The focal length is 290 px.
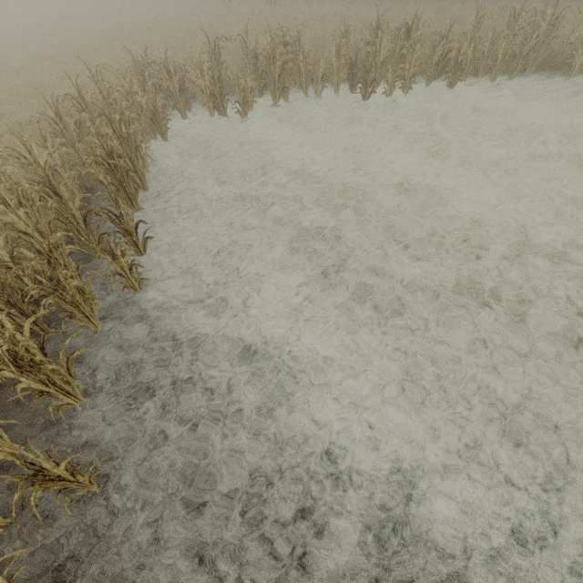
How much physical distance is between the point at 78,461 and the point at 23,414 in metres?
1.20

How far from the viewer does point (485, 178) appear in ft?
23.7

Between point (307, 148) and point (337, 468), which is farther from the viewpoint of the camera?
point (307, 148)

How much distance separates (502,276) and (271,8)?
28.0 metres

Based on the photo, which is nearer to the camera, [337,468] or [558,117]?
[337,468]

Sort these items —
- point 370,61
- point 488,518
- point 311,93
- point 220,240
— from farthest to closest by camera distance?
point 311,93 → point 370,61 → point 220,240 → point 488,518

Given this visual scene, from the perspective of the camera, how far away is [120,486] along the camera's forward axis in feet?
11.1

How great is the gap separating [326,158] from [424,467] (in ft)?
25.1

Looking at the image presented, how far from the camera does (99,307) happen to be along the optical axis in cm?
512

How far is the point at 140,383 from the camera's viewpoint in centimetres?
419

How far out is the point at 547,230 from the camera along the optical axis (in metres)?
5.89

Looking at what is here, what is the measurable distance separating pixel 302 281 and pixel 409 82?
9230 millimetres

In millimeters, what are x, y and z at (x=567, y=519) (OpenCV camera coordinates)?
(2843, 2355, 3008)

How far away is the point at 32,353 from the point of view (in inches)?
138

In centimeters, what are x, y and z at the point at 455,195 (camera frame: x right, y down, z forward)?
(386, -226, 684)

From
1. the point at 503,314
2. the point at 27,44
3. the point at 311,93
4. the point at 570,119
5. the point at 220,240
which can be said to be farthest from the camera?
the point at 27,44

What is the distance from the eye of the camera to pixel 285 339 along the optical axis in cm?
454

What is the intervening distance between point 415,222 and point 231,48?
14.5 m

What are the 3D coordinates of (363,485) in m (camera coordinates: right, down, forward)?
(0.81, 2.18, 3.28)

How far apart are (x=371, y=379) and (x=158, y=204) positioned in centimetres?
631

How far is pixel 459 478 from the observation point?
3.28 m

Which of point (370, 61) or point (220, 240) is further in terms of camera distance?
point (370, 61)

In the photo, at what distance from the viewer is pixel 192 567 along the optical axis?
2906 mm
